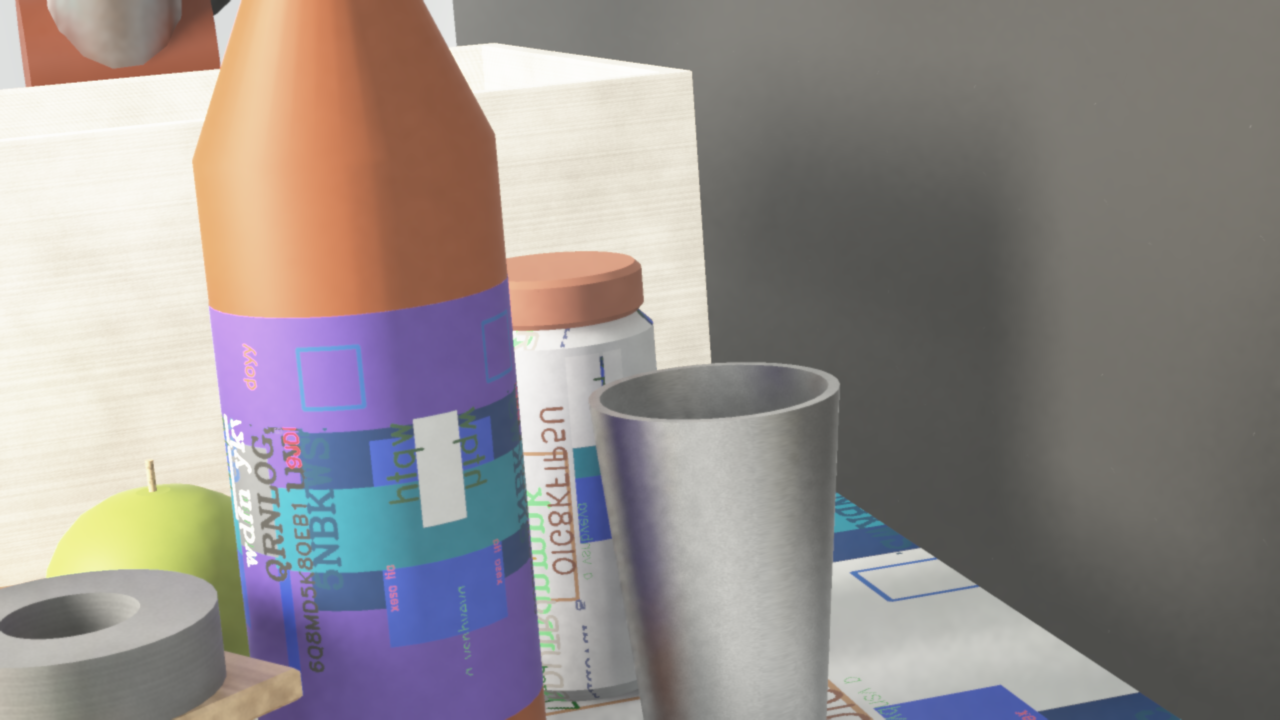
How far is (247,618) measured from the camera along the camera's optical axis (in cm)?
54.0

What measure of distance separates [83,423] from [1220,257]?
0.45m

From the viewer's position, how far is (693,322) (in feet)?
2.91

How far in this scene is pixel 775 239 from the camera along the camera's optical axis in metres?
1.35

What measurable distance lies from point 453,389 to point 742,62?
88.6cm

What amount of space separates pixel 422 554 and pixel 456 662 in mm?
30

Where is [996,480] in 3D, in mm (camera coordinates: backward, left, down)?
(-1072, -182, 62)

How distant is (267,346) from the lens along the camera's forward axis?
505mm

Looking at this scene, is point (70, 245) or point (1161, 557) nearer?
point (70, 245)

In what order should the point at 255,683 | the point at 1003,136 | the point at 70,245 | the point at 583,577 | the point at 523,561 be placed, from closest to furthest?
1. the point at 255,683
2. the point at 523,561
3. the point at 583,577
4. the point at 70,245
5. the point at 1003,136

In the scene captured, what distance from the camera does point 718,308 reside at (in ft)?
4.87

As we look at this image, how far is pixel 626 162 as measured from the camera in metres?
0.86

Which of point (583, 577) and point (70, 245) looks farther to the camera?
point (70, 245)

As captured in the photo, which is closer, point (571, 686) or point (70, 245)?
point (571, 686)

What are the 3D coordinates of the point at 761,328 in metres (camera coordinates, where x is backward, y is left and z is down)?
(-1.399, -0.081, -0.021)

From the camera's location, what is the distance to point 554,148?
85.2 cm

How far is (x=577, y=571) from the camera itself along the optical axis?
63.6 cm

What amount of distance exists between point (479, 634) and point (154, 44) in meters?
0.78

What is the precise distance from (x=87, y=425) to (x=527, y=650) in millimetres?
327

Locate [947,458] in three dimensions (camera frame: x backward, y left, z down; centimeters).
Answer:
(-112.8, -16.5, 5.3)

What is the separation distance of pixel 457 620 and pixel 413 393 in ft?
0.20

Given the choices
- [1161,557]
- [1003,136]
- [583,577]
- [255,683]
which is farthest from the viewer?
[1003,136]

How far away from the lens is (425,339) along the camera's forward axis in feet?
1.66
